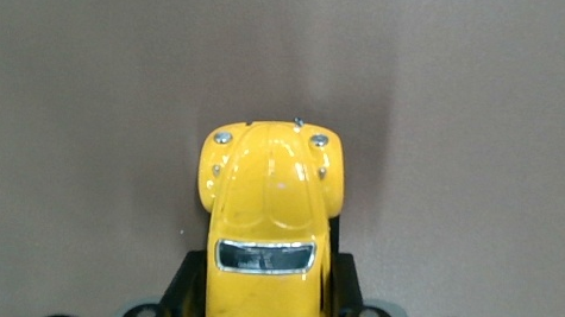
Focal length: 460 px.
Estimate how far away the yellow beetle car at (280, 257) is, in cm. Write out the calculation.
Physical size ≈ 3.5 cm
Edge pixels: (208, 257), (330, 257)
Size in pixels = 330 − 208 = 122 px
Depth = focal length × physical size / size in pixels = 460 × 3.5 / 122 = 13.2 cm
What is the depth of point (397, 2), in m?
0.165
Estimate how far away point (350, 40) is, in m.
0.166
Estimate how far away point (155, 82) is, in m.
0.166
